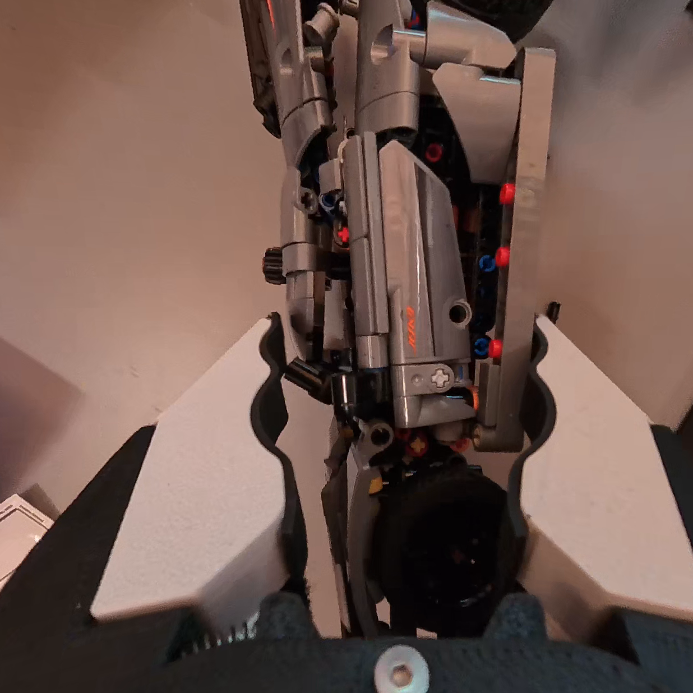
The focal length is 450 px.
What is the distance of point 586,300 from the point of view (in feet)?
0.749

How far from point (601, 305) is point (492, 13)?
0.541 feet

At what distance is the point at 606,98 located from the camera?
0.736ft

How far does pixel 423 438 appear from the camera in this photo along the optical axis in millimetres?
119

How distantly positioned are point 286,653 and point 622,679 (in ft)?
0.121

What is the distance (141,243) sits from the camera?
0.232 m

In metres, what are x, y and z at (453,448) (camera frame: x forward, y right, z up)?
(0.122, 0.031, -0.029)

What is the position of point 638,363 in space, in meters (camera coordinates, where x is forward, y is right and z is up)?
(0.228, 0.163, -0.010)

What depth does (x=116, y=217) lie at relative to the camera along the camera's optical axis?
232 millimetres

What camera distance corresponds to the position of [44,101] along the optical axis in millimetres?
231

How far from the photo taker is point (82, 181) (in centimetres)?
23.2

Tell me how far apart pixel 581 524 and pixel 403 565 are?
0.192ft

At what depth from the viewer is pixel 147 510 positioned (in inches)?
3.00

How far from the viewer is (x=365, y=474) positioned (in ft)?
0.379

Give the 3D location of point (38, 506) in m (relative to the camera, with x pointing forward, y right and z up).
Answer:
(0.237, -0.144, -0.078)

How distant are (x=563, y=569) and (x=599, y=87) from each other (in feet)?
0.839
